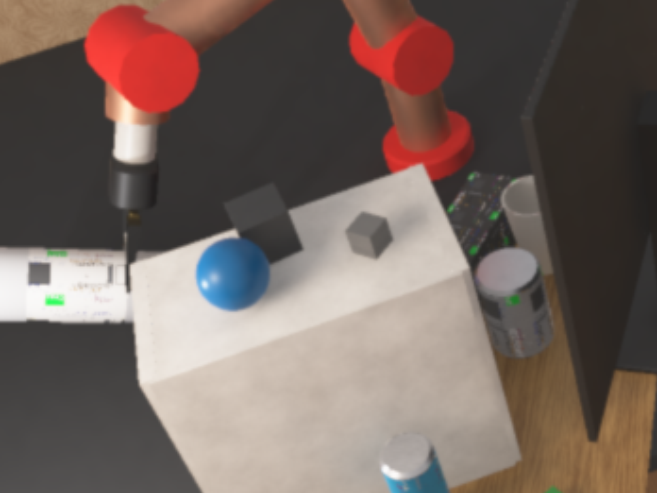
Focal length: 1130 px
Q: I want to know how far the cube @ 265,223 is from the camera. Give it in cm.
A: Roughly 105 centimetres
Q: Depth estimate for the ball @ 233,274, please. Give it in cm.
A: Roughly 100 centimetres
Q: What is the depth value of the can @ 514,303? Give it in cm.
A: Roughly 122 centimetres
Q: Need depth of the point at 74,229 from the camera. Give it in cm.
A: Roughly 170 centimetres
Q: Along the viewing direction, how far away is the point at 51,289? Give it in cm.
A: Roughly 137 centimetres
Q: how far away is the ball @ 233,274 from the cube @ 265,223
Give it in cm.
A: Roughly 7 centimetres
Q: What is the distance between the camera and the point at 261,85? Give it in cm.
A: Roughly 186 centimetres
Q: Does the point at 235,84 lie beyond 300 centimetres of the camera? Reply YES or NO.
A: NO
